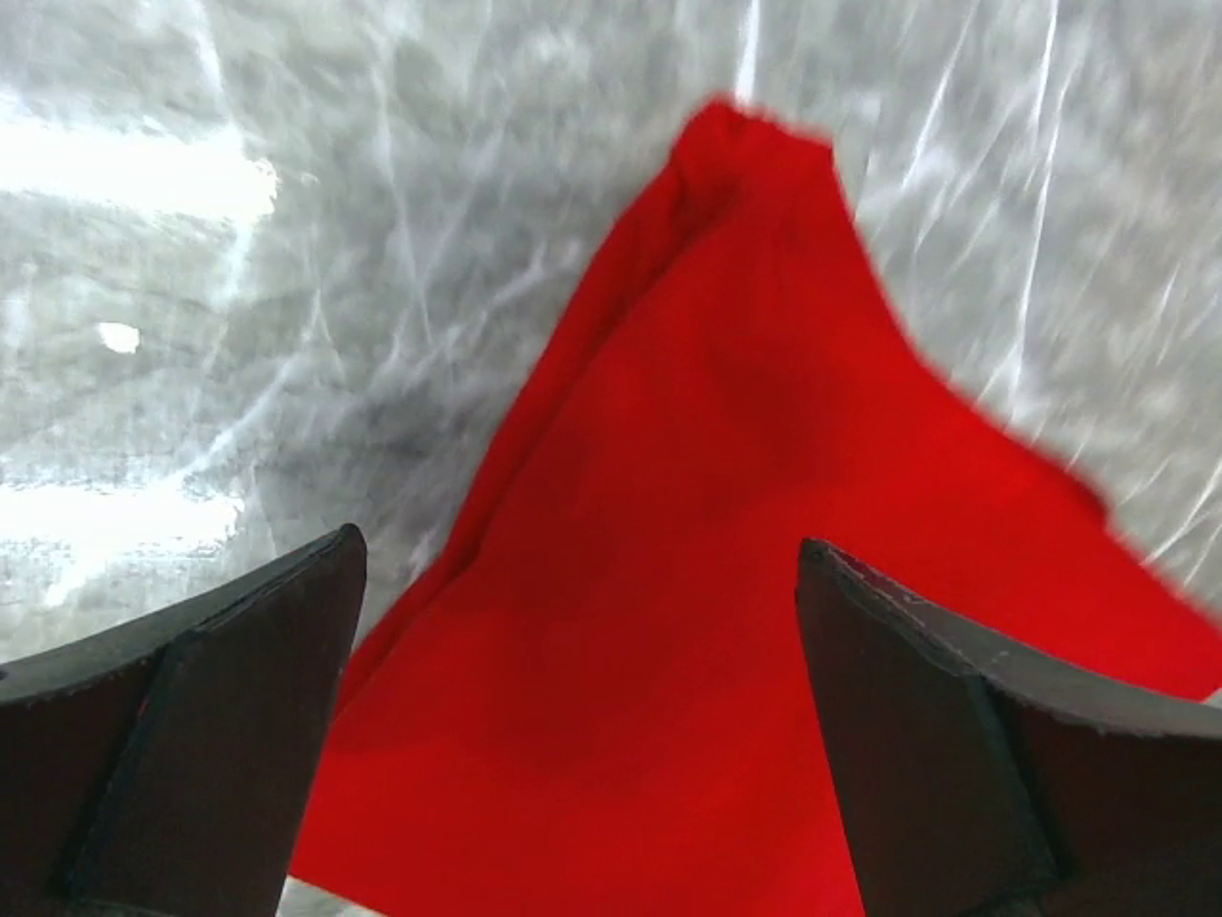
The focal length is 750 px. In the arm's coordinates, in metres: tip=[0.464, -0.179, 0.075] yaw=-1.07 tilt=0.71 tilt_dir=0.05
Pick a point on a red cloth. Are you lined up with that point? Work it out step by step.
Red cloth: pixel (579, 730)
Spot straight below the gripper: (515, 480)
Error right in the picture ≈ 0.016 m
Error up in the picture ≈ -0.076 m
Picture right, in the arm's axes = (cos(yaw), sin(yaw)) = (cos(-1.07), sin(-1.07)) = (0.480, -0.877)
Picture up, in the arm's axes = (-sin(yaw), cos(yaw)) = (0.877, 0.480)
Move = error right × picture right + error up × picture up = 0.016 × (0.480, -0.877) + (-0.076) × (0.877, 0.480) = (-0.059, -0.051) m
Goal = tip + move = (0.464, -0.179) + (-0.059, -0.051) = (0.405, -0.230) m
Length of the move = √((-0.059)² + (-0.051)²) = 0.078 m
Lined up (within 0.02 m)? 0.078 ≥ 0.02, so no
